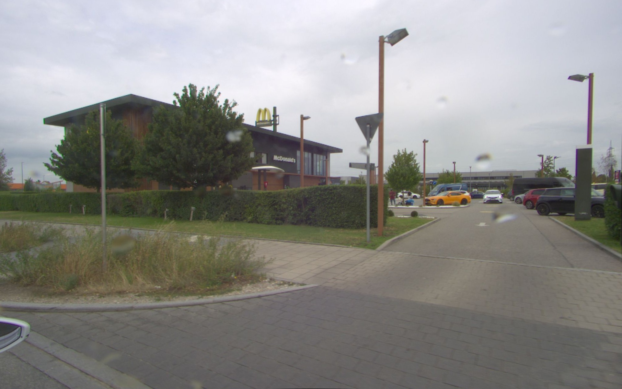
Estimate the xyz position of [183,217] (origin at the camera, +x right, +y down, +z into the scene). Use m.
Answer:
(-6.40, 0.80, 15.91)

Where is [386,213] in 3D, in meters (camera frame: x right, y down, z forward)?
(2.82, 0.47, 11.92)

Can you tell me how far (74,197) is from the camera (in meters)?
22.0

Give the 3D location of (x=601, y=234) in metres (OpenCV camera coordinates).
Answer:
(8.43, 0.96, 9.23)

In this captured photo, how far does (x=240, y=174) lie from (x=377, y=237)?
8473 millimetres

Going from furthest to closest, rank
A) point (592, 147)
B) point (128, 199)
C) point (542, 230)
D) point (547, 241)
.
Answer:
point (128, 199)
point (592, 147)
point (542, 230)
point (547, 241)

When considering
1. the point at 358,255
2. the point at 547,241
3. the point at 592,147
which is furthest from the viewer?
the point at 592,147

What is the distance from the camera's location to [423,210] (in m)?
23.1

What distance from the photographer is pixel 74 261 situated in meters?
5.59

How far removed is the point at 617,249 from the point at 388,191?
6.39 m

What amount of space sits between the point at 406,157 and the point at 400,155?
0.89m

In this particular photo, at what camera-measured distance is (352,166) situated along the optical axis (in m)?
19.1

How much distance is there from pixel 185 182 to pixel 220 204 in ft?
6.37

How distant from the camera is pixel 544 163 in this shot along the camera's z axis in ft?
158

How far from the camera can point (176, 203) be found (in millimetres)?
16138

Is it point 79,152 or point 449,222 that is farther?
point 79,152

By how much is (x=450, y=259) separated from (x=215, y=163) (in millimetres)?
11211

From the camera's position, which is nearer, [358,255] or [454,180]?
[358,255]

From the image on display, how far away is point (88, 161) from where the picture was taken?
19592 millimetres

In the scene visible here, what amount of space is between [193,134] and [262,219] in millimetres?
4764

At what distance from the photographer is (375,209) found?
37.5ft

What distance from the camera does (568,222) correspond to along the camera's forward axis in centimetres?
1246

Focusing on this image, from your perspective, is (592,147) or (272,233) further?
(592,147)
